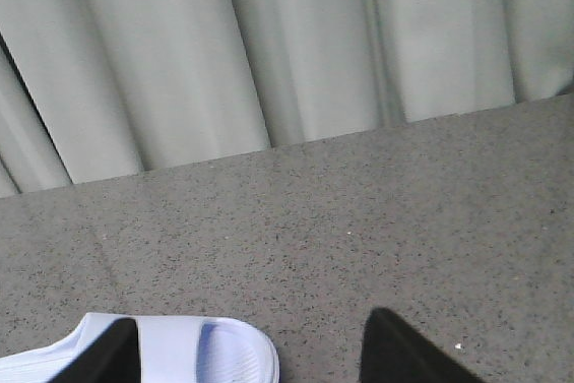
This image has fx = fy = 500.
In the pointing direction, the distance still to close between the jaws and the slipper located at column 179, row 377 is 15 cm.
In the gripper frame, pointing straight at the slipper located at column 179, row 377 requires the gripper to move down.
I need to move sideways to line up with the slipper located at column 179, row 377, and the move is 4 cm left.
